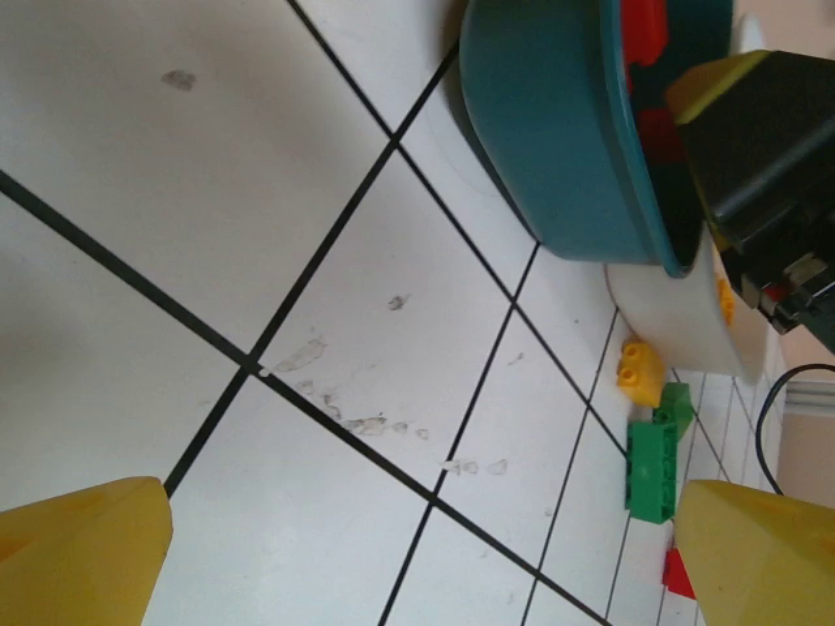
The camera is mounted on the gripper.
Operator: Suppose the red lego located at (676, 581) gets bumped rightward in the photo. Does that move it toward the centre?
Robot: no
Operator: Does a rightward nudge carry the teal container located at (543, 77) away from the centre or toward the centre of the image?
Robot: away from the centre
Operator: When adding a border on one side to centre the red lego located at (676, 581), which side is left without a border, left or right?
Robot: left
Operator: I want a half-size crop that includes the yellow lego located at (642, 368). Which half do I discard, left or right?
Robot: left
